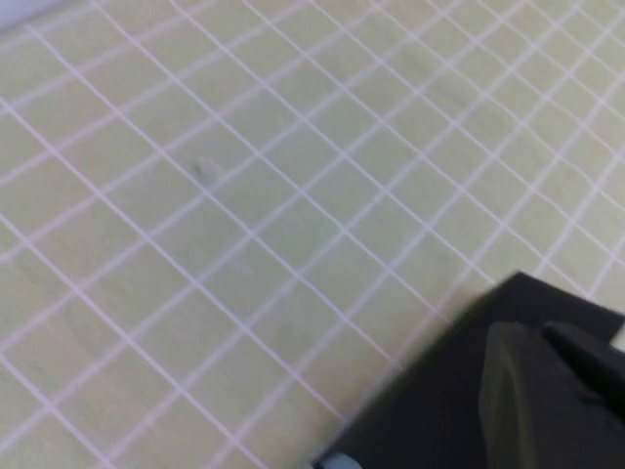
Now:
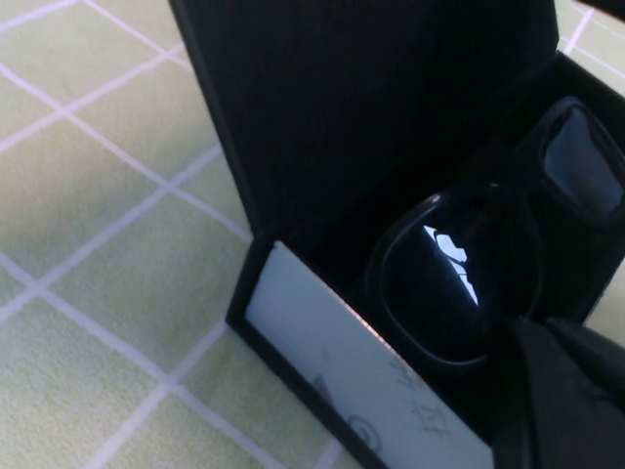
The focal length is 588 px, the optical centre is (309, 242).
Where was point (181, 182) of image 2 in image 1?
[297, 383]
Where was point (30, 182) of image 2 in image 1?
[224, 390]
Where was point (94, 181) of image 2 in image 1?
[254, 387]
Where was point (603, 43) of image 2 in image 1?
[602, 210]
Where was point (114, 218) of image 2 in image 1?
[265, 412]
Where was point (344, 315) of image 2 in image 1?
out of view
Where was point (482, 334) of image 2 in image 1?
out of view
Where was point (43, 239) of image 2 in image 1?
[233, 428]
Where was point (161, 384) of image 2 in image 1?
out of view
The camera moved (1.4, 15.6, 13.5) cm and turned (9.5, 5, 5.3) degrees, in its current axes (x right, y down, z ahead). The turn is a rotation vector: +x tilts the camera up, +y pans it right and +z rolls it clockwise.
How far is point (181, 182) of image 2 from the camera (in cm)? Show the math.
Same point in image 1: (297, 383)
Lens distortion: small
With the camera's turn undone = (297, 383) rotated by (-9.5, -5, -5.3) degrees = (262, 495)
Parallax in y = 495 - 182 = 313 px
Pixels from centre = 495 - 242 = 253 px
Depth = (focal length * move down - pixels from centre * move ahead) / parallax = (588 * 15.6 - 253 * 13.5) / 313 = (9172.8 - 3415.5) / 313 = 5757.3 / 313 = 18.4 cm
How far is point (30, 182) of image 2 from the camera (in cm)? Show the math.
Same point in image 1: (224, 390)
Lens distortion: small
With the camera's turn undone = (224, 390) rotated by (-9.5, -5, -5.3) degrees = (184, 513)
Parallax in y = 513 - 182 = 331 px
Pixels from centre = 513 - 242 = 271 px
Depth = (focal length * move down - pixels from centre * move ahead) / parallax = (588 * 15.6 - 271 * 13.5) / 331 = (9172.8 - 3658.5) / 331 = 5514.3 / 331 = 16.7 cm
